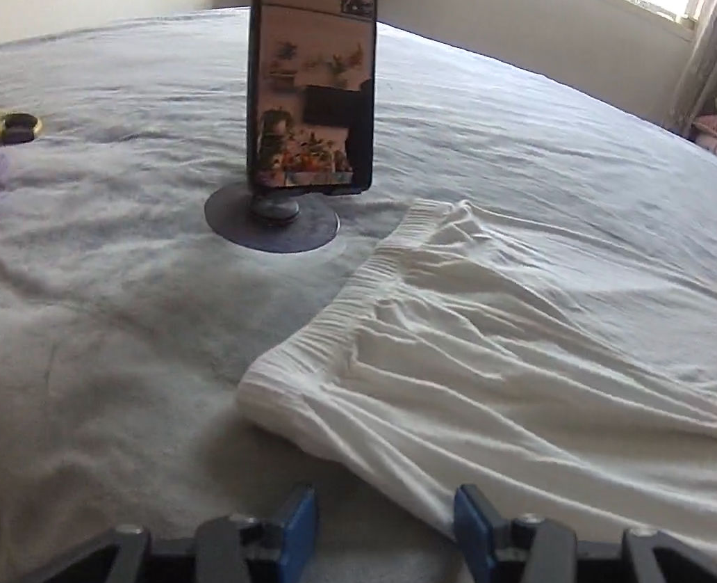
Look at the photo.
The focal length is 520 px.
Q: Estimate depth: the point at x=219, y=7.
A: 2.090 m
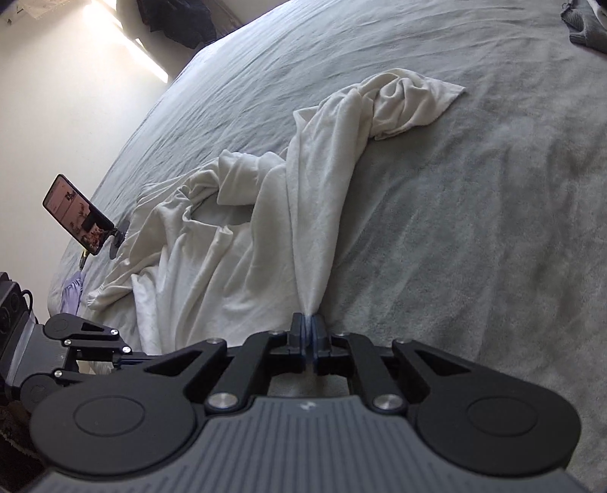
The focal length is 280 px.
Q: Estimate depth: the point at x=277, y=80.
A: 0.392 m
